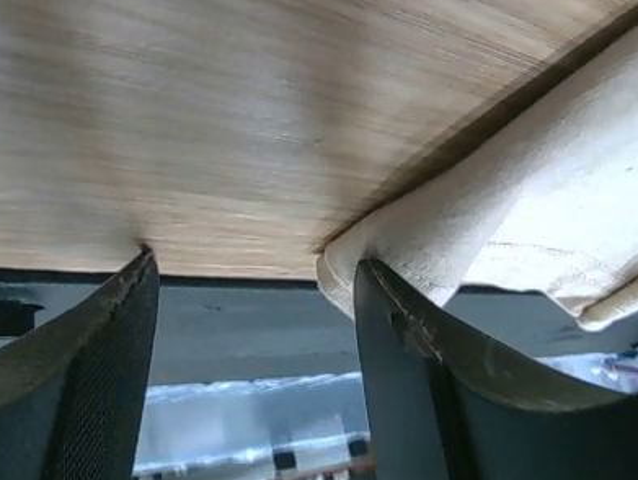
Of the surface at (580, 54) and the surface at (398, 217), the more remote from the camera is the surface at (398, 217).
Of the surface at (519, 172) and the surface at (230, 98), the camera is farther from the surface at (519, 172).
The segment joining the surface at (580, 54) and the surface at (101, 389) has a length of 0.090 meters.
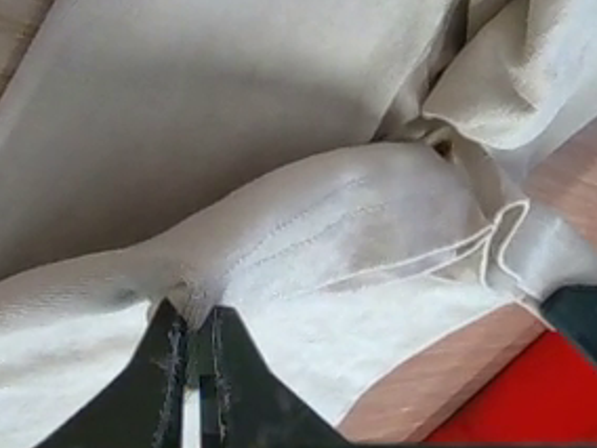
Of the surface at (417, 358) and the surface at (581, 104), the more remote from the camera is the surface at (417, 358).
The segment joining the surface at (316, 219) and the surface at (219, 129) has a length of 0.031 meters.
